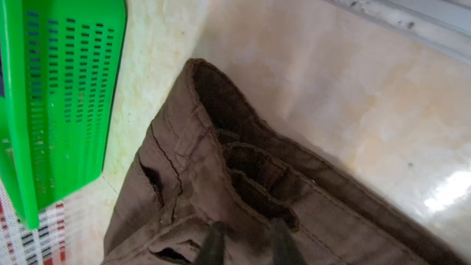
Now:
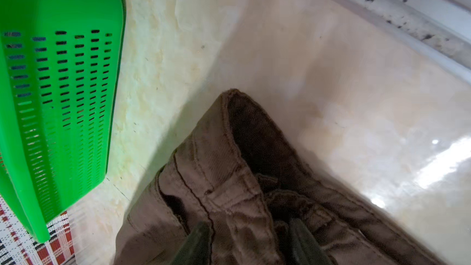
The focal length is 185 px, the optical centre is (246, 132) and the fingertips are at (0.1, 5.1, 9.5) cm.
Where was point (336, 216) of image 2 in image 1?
[290, 166]
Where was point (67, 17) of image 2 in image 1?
[77, 8]
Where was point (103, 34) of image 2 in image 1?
[106, 29]
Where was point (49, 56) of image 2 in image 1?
[59, 39]
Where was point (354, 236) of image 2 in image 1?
[307, 185]
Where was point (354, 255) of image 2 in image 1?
[309, 205]
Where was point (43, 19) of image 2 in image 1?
[58, 7]
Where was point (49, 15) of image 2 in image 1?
[63, 4]
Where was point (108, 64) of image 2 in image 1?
[109, 56]
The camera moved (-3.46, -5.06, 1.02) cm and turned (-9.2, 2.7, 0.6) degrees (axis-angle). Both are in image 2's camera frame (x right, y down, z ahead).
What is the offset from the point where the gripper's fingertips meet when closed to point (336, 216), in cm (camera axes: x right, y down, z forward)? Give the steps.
Match in image 1: (290, 166)
Lens distortion: small
With the camera's turn undone = (290, 166) rotated by (9.2, -2.7, -0.6) degrees = (280, 135)
Shift in y = 135 - 216 = -81 px
Pixels from centre = 135 - 132 = 3 px
Depth = (focal length * move down - pixels from centre * move ahead) / shift = (185 * (-5.06) - 3 * 1.02) / (-81) = (-936.1 - 3.06) / (-81) = -939.16 / (-81) = 11.6 cm
Right of the camera ≈ 5.7 cm
Down from the camera ≈ 4.9 cm
From the fingertips = (right, down, depth) - fingertips = (5.7, 4.9, 11.6) - (0.1, 5.1, 9.5) = (5.6, -0.2, 2.1) cm
If I closed now, would that point be between the fingertips? no
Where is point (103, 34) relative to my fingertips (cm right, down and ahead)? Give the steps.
Match in image 1: (106, 29)
Lens distortion: small
With the camera's turn undone = (106, 29) rotated by (9.2, -2.7, -0.6) degrees = (73, -18)
Shift in y = -18 - 34 = -52 px
Pixels from centre = -18 - 132 = -150 px
Depth = (focal length * move down - pixels from centre * move ahead) / shift = (185 * (-5.06) - (-150) * 1.02) / (-52) = (-936.1 - (-153)) / (-52) = -783.1 / (-52) = 15.1 cm
Right of the camera ≈ -11.7 cm
Down from the camera ≈ -7.5 cm
From the fingertips = (right, down, depth) - fingertips = (-11.7, -7.5, 15.1) - (0.1, 5.1, 9.5) = (-11.8, -12.6, 5.6) cm
If I closed now, would that point be between the fingertips? no
